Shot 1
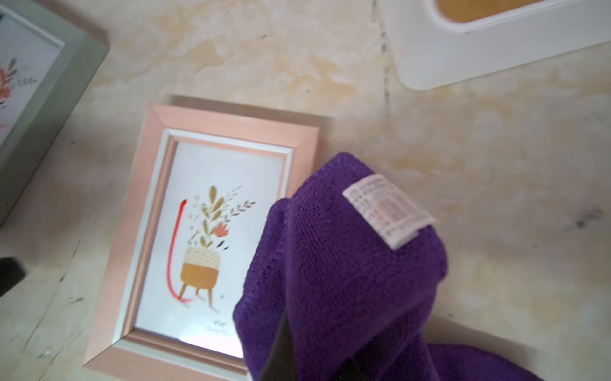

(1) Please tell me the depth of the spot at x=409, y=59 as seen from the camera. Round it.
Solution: 15 cm
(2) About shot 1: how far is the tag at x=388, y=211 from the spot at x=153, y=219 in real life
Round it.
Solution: 20 cm
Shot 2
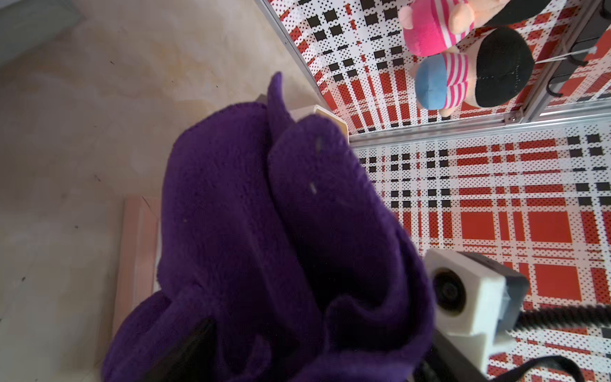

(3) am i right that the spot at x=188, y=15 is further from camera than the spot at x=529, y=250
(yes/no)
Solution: No
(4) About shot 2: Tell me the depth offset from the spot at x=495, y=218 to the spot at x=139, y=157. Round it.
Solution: -40 cm
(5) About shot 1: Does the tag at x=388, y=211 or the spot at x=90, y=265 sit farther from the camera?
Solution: The spot at x=90, y=265
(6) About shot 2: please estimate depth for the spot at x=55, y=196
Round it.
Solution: 15 cm
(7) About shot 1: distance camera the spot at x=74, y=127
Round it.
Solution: 21 cm
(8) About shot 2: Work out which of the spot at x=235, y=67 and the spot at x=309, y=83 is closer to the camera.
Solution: The spot at x=235, y=67
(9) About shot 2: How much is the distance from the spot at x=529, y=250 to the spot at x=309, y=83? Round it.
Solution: 64 cm
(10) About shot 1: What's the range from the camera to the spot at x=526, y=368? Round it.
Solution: 15 cm
